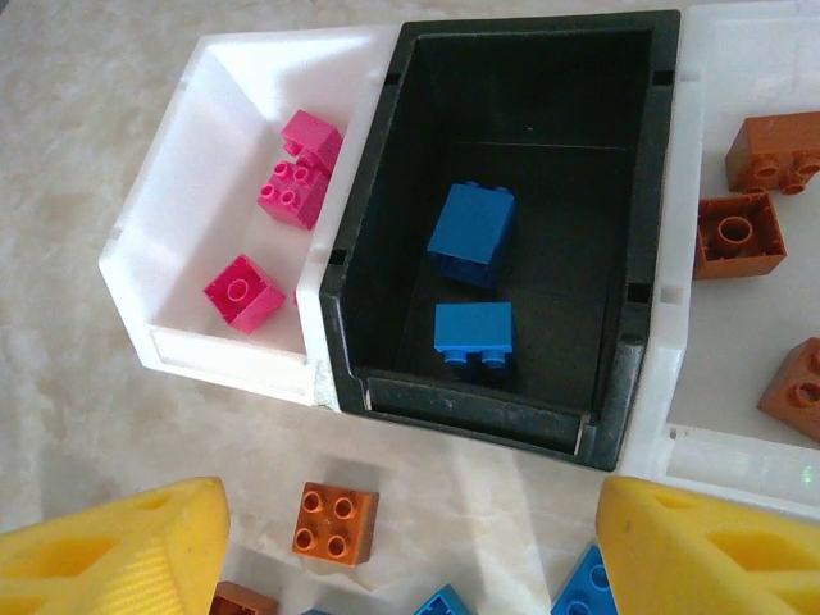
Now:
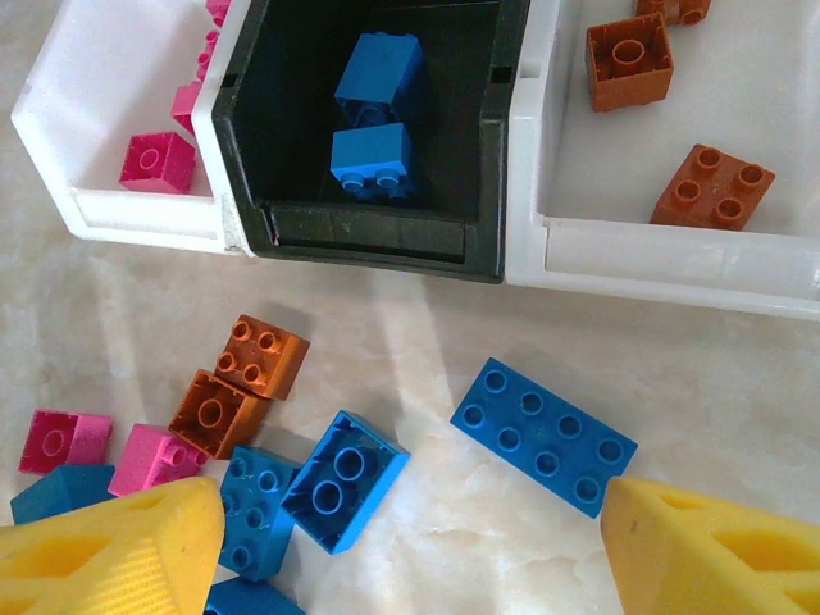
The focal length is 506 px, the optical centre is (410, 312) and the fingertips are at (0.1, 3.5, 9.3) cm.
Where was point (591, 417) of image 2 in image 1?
out of view
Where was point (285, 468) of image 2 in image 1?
out of view
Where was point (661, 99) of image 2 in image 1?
[765, 274]
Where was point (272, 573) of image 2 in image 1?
out of view
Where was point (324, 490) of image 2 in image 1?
out of view
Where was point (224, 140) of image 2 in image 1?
[331, 317]
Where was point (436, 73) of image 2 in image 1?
[523, 218]
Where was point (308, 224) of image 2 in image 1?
[406, 395]
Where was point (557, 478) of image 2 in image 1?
out of view
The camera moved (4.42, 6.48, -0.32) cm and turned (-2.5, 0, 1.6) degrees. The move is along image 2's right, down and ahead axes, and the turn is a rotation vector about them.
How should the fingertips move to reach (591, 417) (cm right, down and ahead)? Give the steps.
Same point in image 1: out of view, so can't triangulate
Estimated depth: about 18.6 cm
Right of the camera = (x - centre x) * depth / focal length = (591 - 410) * 18.6 / 506 = 6.7 cm
Down from the camera = (y - centre y) * depth / focal length = (417 - 312) * 18.6 / 506 = 3.9 cm
From the fingertips = (right, down, depth) - fingertips = (6.7, 3.9, 18.6) - (0.1, 3.5, 9.3) = (6.6, 0.4, 9.3) cm
Would the fingertips close on that exact spot? no
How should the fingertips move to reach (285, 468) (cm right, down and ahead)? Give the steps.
Same point in image 1: out of view, so can't triangulate
Estimated depth: about 21.7 cm
Right of the camera = (x - centre x) * depth / focal length = (285 - 410) * 21.7 / 506 = -5.4 cm
Down from the camera = (y - centre y) * depth / focal length = (468 - 312) * 21.7 / 506 = 6.7 cm
From the fingertips = (right, down, depth) - fingertips = (-5.4, 6.7, 21.7) - (0.1, 3.5, 9.3) = (-5.5, 3.2, 12.4) cm
Would the fingertips close on that exact spot? no
